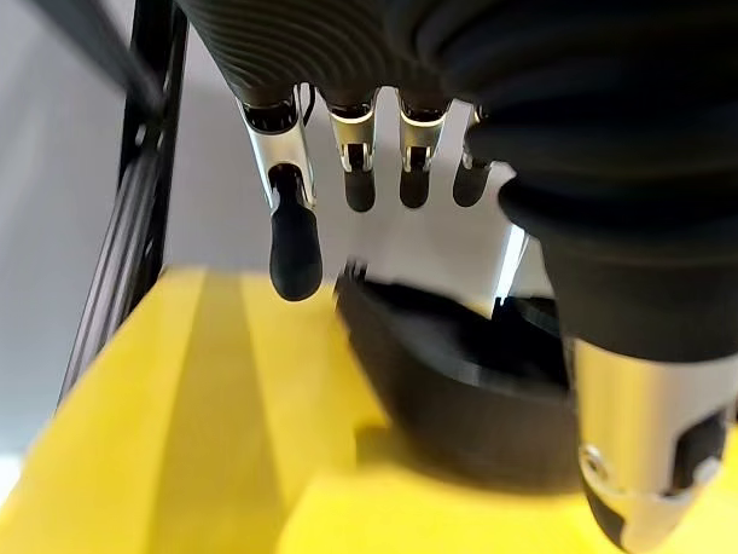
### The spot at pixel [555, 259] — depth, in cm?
6.2

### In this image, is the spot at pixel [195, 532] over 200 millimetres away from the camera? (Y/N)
N

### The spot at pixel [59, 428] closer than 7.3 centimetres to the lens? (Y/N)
N

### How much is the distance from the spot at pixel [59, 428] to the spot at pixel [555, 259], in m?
0.210

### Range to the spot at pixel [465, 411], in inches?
6.6

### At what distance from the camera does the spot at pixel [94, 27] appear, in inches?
9.6

